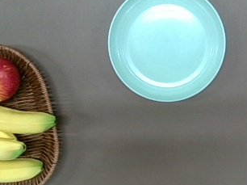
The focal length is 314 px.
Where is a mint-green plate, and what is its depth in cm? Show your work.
Position in the image: (165, 42)
Endpoints: (120, 6), (212, 79)
Size in the image = √((212 − 120)² + (79 − 6)²) = 117 px
Actual size ≈ 19.7 cm
Distance from the camera = focal length × actual size ÷ size in the image = 314 × 19.7 ÷ 117 = 52.9 cm
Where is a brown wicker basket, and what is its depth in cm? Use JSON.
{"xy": [39, 101], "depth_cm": 54.5}
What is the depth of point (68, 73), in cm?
55.6
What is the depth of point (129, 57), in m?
0.542
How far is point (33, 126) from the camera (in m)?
0.510
